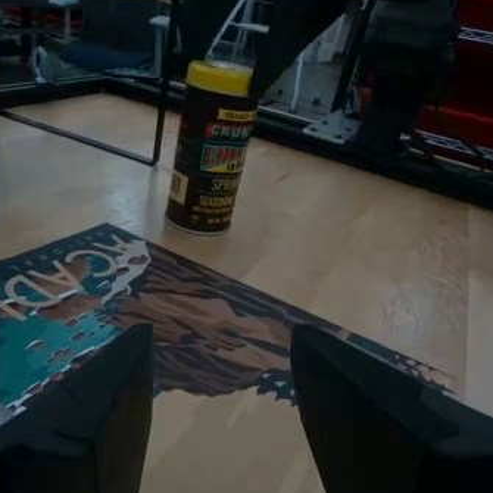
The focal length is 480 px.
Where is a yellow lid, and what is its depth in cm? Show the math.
Pixel: (221, 77)
Edge pixels: (187, 72), (249, 82)
Apparent size = √((249 − 187)² + (82 − 72)²) = 63 px
Real size ≈ 3.8 cm
Distance from the camera = focal length × real size / apparent size = 480 × 3.8 / 63 = 29.0 cm
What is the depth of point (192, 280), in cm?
27.2
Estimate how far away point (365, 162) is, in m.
0.53
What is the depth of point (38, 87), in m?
0.56
